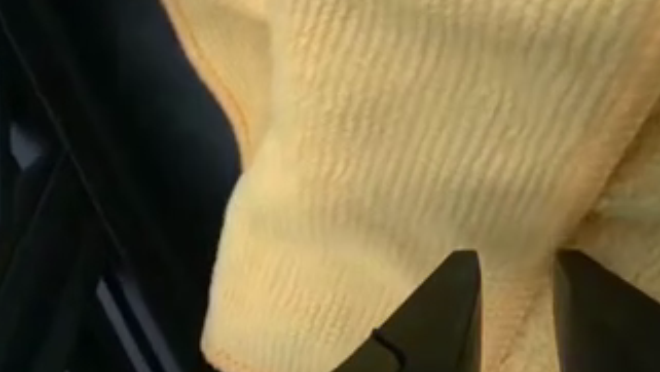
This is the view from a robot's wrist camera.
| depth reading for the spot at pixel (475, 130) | 9.3 cm. |
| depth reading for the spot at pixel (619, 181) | 8.9 cm. |
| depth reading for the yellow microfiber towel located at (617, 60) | 7.6 cm. |
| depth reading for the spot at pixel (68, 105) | 18.7 cm. |
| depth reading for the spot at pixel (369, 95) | 10.3 cm. |
